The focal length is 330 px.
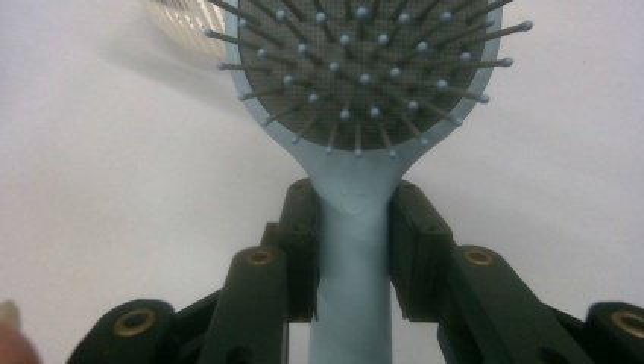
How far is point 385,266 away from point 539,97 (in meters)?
0.199

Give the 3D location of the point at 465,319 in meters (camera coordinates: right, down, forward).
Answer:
(0.026, 0.025, 0.059)

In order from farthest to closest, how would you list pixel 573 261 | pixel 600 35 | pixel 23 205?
1. pixel 600 35
2. pixel 23 205
3. pixel 573 261

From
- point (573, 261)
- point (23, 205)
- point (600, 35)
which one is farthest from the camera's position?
point (600, 35)

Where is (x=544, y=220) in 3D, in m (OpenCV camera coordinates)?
(0.128, 0.022, 0.187)

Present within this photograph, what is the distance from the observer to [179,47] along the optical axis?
0.255 m

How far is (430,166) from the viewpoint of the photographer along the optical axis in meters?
0.204

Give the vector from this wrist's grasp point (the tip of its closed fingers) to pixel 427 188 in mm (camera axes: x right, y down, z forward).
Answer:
(55, -2, 86)

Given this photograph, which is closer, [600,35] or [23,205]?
[23,205]

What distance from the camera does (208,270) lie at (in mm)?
188

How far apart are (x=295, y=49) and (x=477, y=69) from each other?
0.042 m

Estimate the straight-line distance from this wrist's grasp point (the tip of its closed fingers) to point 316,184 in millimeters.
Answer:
27

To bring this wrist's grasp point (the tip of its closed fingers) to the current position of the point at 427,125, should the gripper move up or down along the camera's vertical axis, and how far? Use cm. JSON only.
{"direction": "up", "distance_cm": 2.0}

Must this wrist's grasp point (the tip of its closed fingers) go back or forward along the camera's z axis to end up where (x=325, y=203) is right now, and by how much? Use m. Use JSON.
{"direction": "back", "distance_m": 0.024}

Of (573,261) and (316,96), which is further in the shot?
(573,261)

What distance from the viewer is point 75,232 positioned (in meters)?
0.202

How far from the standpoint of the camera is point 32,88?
0.816 feet

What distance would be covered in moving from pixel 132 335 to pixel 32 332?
0.626 feet

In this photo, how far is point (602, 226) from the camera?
7.26 inches

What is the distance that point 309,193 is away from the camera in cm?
9.3

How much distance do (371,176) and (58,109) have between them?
0.859 feet

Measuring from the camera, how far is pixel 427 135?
0.081 metres

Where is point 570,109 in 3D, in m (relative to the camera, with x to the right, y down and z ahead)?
(0.163, -0.047, 0.214)

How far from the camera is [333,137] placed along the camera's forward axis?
0.080 metres

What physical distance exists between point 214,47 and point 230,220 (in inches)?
4.86

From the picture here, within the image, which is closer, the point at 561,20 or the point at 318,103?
the point at 318,103
